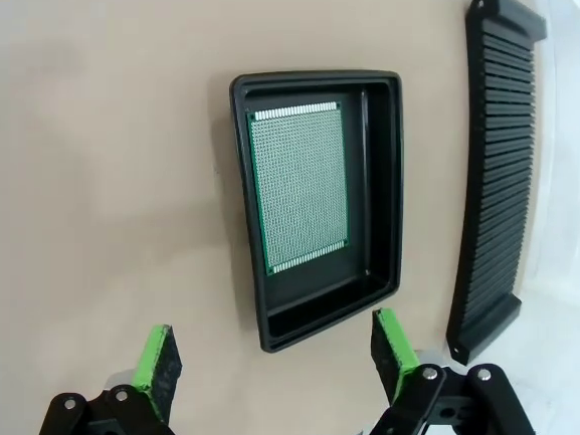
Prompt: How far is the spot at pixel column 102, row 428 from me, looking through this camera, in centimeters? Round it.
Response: Estimated at 8 centimeters.

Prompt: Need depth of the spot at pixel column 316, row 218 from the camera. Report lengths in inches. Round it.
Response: The depth is 11 inches.

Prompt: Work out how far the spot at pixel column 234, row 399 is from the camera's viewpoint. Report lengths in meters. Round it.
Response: The depth is 0.28 meters.

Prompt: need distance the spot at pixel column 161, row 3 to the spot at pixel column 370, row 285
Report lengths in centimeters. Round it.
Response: It's about 26 centimeters.

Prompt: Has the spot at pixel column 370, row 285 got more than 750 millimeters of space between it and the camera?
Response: No.

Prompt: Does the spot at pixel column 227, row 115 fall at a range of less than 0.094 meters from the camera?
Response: No.

